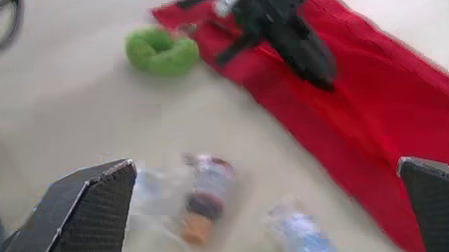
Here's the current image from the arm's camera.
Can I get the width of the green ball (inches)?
around 2.9 in
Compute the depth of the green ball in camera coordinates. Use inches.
around 15.8 in
